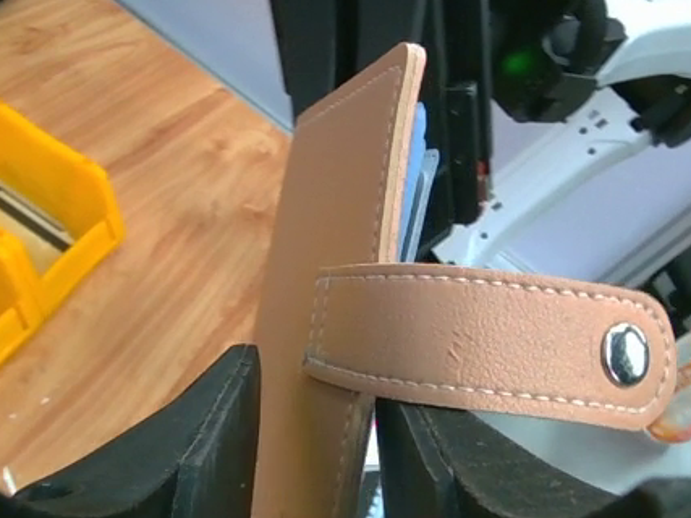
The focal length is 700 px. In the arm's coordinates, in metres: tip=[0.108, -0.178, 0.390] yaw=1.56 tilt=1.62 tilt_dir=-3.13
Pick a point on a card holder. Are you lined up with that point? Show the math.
Card holder: pixel (436, 335)
Spot straight below the gripper: (310, 349)
Error right in the image ≈ 0.000 m
Error up in the image ≈ -0.025 m
Image right, in the arm's axes = (cos(yaw), sin(yaw)) = (cos(1.56), sin(1.56)) = (0.011, 1.000)
Image up, in the arm's axes = (-sin(yaw), cos(yaw)) = (-1.000, 0.011)
Move = error right * image right + error up * image up = 0.000 * (0.011, 1.000) + (-0.025) * (-1.000, 0.011) = (0.025, 0.000) m
Target = tip + move = (0.108, -0.178) + (0.025, 0.000) = (0.133, -0.178) m
Distance to move = sqrt(0.025^2 + 0.000^2) = 0.025 m
Lined up (within 0.02 m)? 0.025 >= 0.02, so no
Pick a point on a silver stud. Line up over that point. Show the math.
Silver stud: pixel (622, 343)
Spot straight below the gripper: (310, 349)
Error right in the image ≈ 0.022 m
Error up in the image ≈ -0.028 m
Image right, in the arm's axes = (cos(yaw), sin(yaw)) = (cos(1.56), sin(1.56)) = (0.011, 1.000)
Image up, in the arm's axes = (-sin(yaw), cos(yaw)) = (-1.000, 0.011)
Move = error right * image right + error up * image up = 0.022 * (0.011, 1.000) + (-0.028) * (-1.000, 0.011) = (0.028, 0.022) m
Target = tip + move = (0.108, -0.178) + (0.028, 0.022) = (0.136, -0.156) m
Distance to move = sqrt(0.028^2 + 0.022^2) = 0.036 m
Lined up before the move (within 0.02 m)? 0.036 >= 0.02, so no
